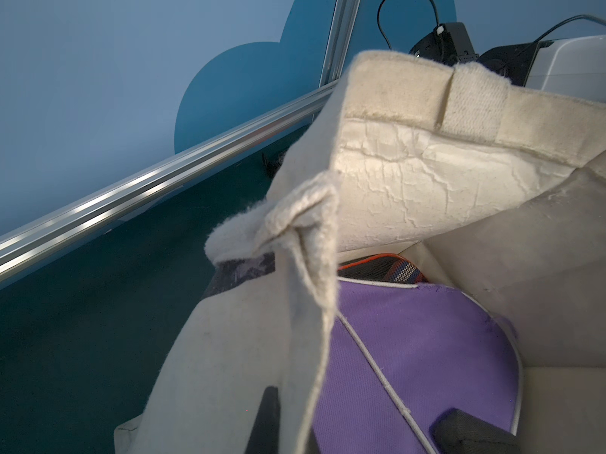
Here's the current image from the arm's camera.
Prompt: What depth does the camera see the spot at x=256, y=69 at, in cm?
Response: Maybe 45.5 cm.

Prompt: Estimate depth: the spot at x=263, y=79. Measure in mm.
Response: Close to 477 mm.

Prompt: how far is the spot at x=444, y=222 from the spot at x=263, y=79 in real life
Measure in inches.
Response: Estimated: 16.7 in.

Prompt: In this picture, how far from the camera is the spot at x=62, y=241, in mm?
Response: That's 300 mm.

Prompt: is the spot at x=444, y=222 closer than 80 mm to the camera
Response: no

